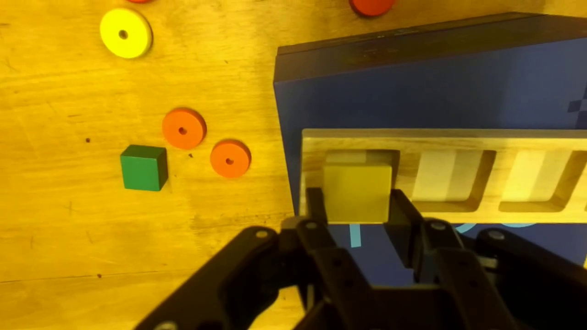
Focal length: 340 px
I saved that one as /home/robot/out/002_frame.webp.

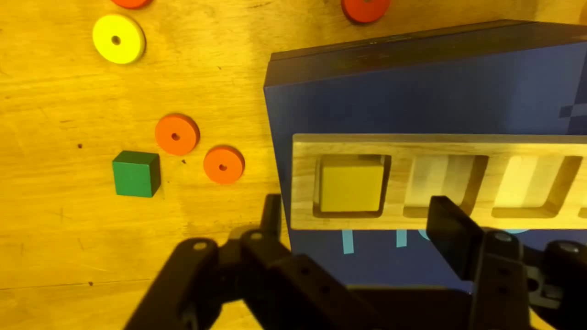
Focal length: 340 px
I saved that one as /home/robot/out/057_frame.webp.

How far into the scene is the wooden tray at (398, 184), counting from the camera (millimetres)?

I'd estimate 179 millimeters.

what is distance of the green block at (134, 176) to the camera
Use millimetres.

That's 293 millimeters.

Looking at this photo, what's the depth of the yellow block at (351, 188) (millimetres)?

Somewhere near 180 millimeters.

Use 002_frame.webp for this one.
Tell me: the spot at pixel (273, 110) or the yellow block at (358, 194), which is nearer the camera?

That's the yellow block at (358, 194).

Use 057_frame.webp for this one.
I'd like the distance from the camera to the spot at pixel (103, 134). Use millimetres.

The camera is 299 millimeters from the spot at pixel (103, 134).

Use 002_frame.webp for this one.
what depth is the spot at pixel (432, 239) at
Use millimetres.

Looks like 117 millimeters.

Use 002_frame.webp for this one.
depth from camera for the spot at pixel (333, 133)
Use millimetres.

About 174 millimeters from the camera.

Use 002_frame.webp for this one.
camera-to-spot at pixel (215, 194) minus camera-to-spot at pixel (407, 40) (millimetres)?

Roughly 118 millimeters.

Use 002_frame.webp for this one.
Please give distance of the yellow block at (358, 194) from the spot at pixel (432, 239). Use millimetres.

Somewhere around 46 millimeters.

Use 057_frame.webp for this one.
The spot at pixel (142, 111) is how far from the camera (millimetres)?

The depth is 292 millimeters.

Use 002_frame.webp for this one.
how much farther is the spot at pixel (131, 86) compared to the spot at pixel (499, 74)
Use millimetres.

Around 116 millimeters deeper.

